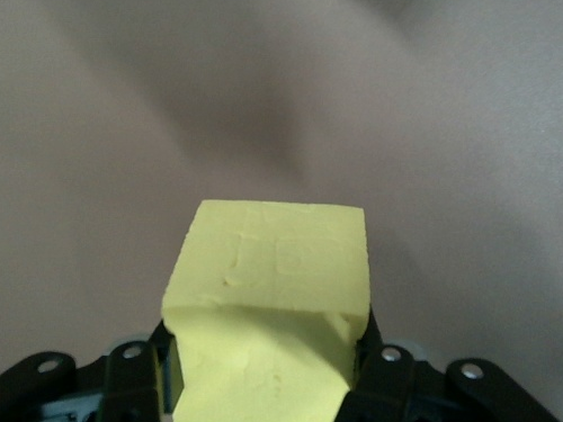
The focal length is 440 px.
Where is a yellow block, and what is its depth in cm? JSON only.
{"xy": [266, 304], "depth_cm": 12.1}
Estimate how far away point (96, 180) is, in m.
0.307
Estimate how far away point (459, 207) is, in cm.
26.5
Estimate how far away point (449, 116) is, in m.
0.247
